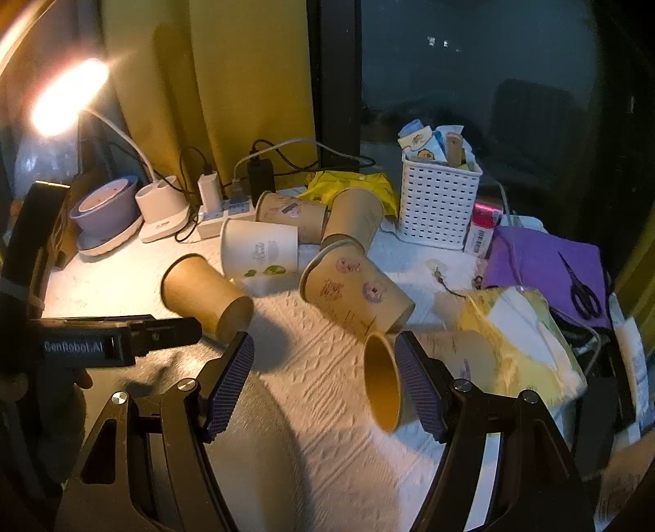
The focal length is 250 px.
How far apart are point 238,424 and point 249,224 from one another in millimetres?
199

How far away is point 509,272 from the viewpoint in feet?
0.784

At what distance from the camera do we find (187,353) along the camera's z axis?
0.214 metres

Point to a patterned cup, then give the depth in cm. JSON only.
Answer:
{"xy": [356, 293], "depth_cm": 19.6}

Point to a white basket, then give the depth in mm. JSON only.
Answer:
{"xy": [439, 200], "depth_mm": 283}

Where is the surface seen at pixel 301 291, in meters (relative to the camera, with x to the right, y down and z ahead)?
(-0.020, 0.021, 0.223)

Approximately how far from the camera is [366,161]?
0.386 meters

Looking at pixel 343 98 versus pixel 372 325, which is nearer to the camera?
pixel 372 325

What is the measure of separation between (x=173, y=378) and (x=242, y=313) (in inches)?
3.79

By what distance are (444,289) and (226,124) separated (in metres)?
0.387

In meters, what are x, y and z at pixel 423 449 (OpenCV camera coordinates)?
(0.075, 0.137, 0.143)

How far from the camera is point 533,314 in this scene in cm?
14.6

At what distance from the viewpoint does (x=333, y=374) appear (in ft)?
0.663

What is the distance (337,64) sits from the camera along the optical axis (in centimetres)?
29.6

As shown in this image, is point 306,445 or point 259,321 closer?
point 306,445

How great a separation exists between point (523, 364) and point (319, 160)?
40.0cm

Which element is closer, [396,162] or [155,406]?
[155,406]

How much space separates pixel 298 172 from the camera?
0.398 m

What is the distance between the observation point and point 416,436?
0.153m
